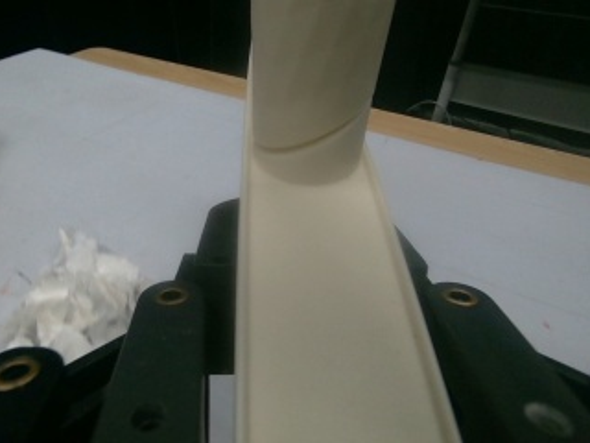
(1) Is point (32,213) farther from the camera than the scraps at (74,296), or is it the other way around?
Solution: point (32,213)
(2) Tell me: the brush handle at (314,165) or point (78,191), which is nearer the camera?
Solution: the brush handle at (314,165)
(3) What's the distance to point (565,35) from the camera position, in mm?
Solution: roughly 1323mm
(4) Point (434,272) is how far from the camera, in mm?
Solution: roughly 251mm
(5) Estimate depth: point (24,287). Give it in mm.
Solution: roughly 219mm
